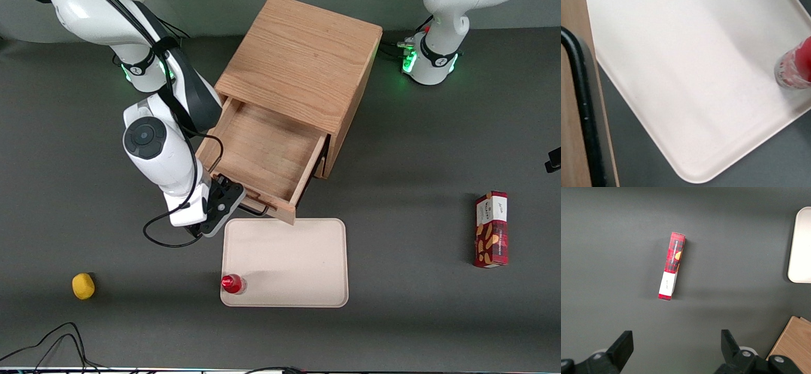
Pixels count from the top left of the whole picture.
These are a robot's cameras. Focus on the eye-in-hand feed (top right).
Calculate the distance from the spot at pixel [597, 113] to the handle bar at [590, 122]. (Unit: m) 0.006 m.
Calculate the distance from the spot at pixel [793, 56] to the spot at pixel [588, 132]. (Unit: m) 0.228 m.
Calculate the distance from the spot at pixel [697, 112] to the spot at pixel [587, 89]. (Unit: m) 0.273 m.
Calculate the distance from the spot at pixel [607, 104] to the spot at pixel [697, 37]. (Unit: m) 0.156 m.
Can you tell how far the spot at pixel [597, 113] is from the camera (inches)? 5.4 in.
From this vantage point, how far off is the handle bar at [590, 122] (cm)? 13.3 cm.
